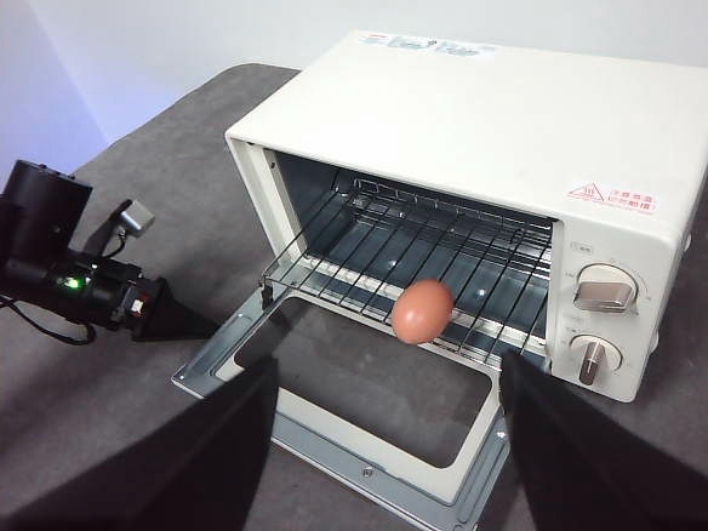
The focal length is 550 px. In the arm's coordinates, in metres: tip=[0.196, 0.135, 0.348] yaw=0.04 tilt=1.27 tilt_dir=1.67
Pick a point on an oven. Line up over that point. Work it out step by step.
Oven: at (530, 180)
Where the gripper would land: below the image
Gap right in the image ~ 0.074 m
Gap up in the image ~ 0.231 m
Image right, in the arm's axes = (cos(yaw), sin(yaw)) = (cos(0.04), sin(0.04)) = (0.999, 0.040)
Image up, in the arm's axes = (-sin(yaw), cos(yaw)) = (-0.040, 0.999)
Move = gap right * image right + gap up * image up = 0.074 * (0.999, 0.040) + 0.231 * (-0.040, 0.999) = (0.065, 0.234) m
New position = tip + move = (0.196, 0.135) + (0.065, 0.234) = (0.261, 0.369) m
Distance to move = sqrt(0.065**2 + 0.234**2) = 0.243 m
Already lined up (within 0.02 m)? 0.243 >= 0.02, so no
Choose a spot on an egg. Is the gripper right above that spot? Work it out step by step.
Egg: at (422, 309)
Where the gripper would land: below the image
Gap right in the image ~ -0.014 m
Gap up in the image ~ 0.230 m
Image right, in the arm's axes = (cos(yaw), sin(yaw)) = (cos(0.04), sin(0.04)) = (0.999, 0.040)
Image up, in the arm's axes = (-sin(yaw), cos(yaw)) = (-0.040, 0.999)
Move = gap right * image right + gap up * image up = -0.014 * (0.999, 0.040) + 0.230 * (-0.040, 0.999) = (-0.023, 0.229) m
New position = tip + move = (0.196, 0.135) + (-0.023, 0.229) = (0.173, 0.364) m
Distance to move = sqrt((-0.023)**2 + 0.229**2) = 0.230 m
Lined up (within 0.02 m)? 0.230 >= 0.02, so no
